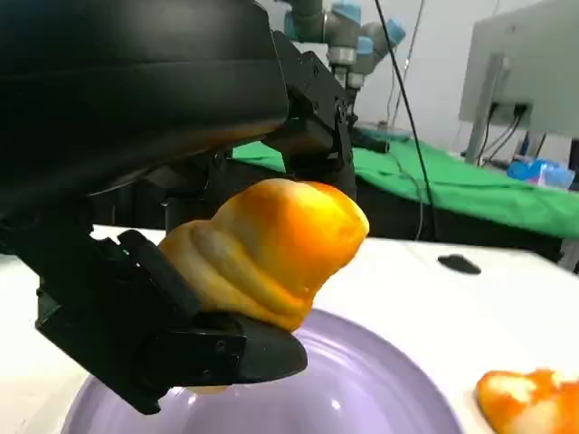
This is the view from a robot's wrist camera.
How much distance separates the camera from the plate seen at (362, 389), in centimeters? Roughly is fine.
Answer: Around 23 cm.
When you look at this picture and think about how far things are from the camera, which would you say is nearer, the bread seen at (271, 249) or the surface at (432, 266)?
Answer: It's the bread seen at (271, 249).
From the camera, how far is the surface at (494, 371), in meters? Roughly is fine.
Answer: Looks like 0.24 m.
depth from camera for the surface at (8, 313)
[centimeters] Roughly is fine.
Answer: About 26 cm.
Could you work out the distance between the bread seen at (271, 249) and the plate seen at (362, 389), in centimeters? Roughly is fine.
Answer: The distance is about 17 cm.
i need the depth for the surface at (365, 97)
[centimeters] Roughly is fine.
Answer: Roughly 173 cm from the viewpoint.
